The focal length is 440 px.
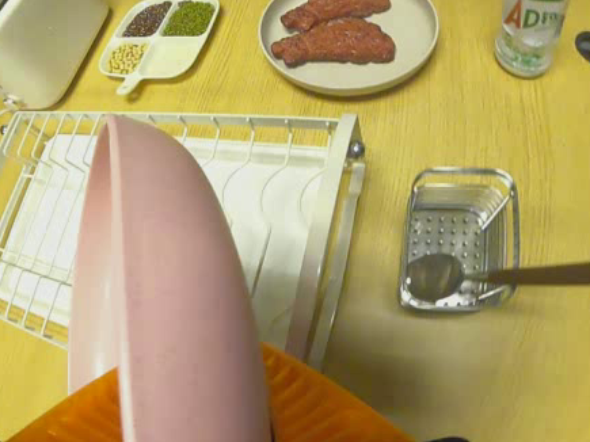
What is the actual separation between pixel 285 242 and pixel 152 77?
29.3cm

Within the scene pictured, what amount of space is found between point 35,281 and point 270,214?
0.266 meters

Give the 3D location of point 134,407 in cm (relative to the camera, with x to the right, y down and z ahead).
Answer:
(-2.5, 3.6, 6.5)

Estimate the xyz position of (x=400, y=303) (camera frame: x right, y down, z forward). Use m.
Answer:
(0.081, 0.072, 0.327)

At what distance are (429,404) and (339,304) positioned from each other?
11.7cm

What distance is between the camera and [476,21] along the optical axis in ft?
1.410

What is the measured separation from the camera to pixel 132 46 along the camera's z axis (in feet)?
1.747

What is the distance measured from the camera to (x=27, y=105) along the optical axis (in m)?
0.532

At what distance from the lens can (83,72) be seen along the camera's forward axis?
55.7 cm

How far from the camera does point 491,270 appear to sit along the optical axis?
31.7 cm

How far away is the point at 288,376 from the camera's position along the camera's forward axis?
0.121 m

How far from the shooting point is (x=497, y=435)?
270 millimetres

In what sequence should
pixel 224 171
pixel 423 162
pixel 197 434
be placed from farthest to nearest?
pixel 224 171
pixel 423 162
pixel 197 434

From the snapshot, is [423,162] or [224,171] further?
[224,171]

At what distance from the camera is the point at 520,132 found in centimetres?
36.7

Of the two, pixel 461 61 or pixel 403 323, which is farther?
pixel 461 61

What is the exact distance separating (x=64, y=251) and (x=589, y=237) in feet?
1.646

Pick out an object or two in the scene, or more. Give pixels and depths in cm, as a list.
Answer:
- basket (463, 236): 33.6 cm
- divided dish (160, 35): 52.5 cm
- plate (164, 347): 7.3 cm
- toaster (29, 29): 43.9 cm
- dish rack (296, 194): 39.7 cm
